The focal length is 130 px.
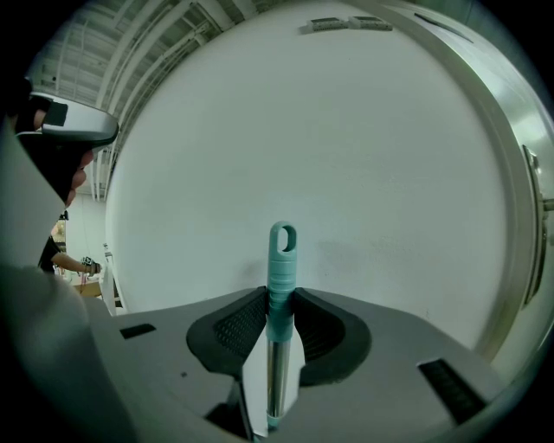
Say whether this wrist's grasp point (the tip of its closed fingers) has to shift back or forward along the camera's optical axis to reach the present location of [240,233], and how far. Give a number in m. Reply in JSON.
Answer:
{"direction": "forward", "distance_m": 0.038}

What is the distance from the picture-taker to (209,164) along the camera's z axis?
17.1cm

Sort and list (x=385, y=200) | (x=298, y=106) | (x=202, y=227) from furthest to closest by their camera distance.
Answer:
(x=202, y=227), (x=298, y=106), (x=385, y=200)

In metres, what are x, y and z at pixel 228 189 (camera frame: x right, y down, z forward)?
(-0.063, -0.040, 0.155)

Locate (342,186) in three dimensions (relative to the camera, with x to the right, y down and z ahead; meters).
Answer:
(0.058, -0.031, 0.109)

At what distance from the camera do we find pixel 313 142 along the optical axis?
0.389 ft

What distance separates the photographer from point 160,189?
0.234 metres

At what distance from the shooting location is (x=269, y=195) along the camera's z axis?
13.4 centimetres

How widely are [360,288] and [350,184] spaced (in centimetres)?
9.5

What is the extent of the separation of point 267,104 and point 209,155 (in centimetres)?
11.2

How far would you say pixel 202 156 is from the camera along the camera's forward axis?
0.586 feet

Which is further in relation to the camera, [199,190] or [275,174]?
[199,190]

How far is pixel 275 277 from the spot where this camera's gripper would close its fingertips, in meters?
0.015

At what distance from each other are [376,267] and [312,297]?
6.7cm

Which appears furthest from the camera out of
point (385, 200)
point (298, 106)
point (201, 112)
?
point (201, 112)

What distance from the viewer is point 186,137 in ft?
0.678

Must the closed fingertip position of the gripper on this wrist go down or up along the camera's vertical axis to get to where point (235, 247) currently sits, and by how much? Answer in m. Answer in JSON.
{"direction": "up", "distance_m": 0.022}

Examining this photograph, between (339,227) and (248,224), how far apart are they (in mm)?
93

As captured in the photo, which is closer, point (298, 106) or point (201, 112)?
point (298, 106)

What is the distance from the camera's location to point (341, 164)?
0.109 meters

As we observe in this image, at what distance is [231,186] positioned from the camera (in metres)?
0.153

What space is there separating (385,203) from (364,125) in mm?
81

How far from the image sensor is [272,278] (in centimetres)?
9.6

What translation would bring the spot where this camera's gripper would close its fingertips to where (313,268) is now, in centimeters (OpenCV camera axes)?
(4.0, -0.8, 0.8)

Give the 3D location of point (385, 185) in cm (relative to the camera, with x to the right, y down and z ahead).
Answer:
(9.5, -3.1, 9.5)

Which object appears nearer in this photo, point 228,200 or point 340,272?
point 340,272

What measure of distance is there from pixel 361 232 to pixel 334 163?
67 millimetres
